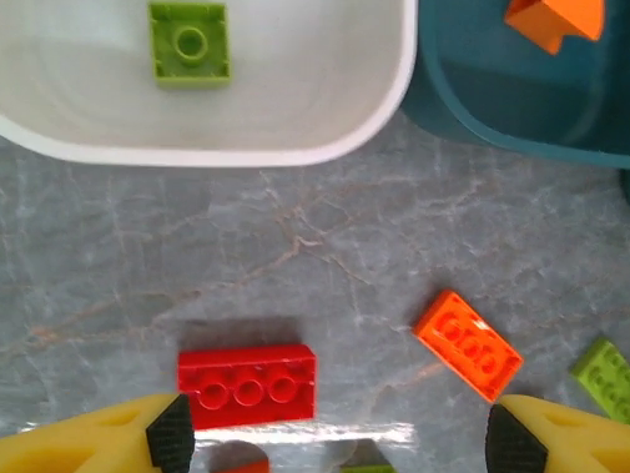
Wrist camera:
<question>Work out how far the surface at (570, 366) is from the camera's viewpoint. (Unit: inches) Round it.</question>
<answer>12 inches</answer>
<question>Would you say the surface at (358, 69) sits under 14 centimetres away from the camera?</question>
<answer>no</answer>
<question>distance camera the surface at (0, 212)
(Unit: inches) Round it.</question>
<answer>8 inches</answer>
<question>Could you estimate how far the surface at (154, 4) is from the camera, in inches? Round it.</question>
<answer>8 inches</answer>
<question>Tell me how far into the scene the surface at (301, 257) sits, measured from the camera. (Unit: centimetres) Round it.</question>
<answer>25 centimetres</answer>
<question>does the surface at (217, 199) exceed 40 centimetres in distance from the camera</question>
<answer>no</answer>
